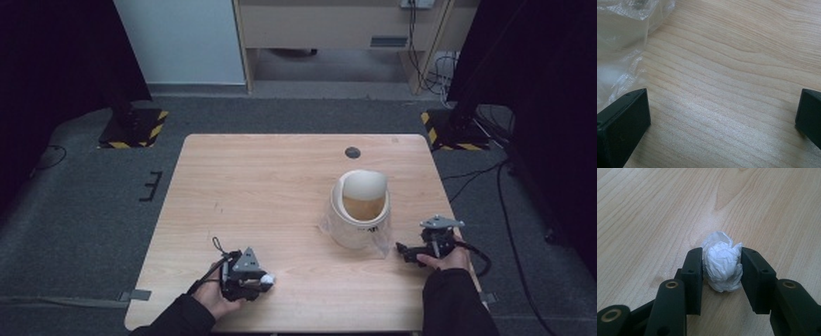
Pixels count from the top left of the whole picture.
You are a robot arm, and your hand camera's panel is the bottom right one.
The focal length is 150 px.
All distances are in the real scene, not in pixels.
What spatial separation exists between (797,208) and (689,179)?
0.367 ft

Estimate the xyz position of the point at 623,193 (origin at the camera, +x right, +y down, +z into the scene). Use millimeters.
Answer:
(-80, -55, 140)

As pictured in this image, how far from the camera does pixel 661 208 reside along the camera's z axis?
5.42 inches

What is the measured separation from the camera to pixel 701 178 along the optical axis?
0.507 feet

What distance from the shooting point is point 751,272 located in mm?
81

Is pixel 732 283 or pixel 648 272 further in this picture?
pixel 648 272

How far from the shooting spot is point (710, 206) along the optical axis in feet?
0.470

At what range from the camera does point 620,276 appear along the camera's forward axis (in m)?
0.114

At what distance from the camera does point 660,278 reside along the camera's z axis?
0.116 metres

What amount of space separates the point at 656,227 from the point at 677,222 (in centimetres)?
1.8

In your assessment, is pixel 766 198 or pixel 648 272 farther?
pixel 766 198

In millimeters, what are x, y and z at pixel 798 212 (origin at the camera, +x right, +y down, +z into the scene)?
(88, -39, 151)

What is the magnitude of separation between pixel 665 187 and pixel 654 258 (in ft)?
0.235

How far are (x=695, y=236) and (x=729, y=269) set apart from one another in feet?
0.177

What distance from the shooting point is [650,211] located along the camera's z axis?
0.445 feet

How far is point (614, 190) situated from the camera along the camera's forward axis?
0.140 metres

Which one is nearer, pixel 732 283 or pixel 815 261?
pixel 732 283
